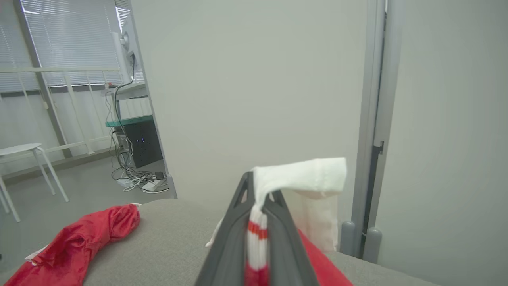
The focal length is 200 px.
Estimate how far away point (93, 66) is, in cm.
219.8
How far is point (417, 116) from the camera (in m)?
0.447
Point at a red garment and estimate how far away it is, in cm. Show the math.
Pixel: (62, 261)
Edge pixels: (58, 232), (88, 265)
Size in pixels = sqrt((88 - 58)**2 + (265 - 232)**2) = 45 px
Physical size ~ 7.7 cm
Depth = focal length * physical size / size in pixels = 200 * 7.7 / 45 = 34.2 cm
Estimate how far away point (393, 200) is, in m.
0.530
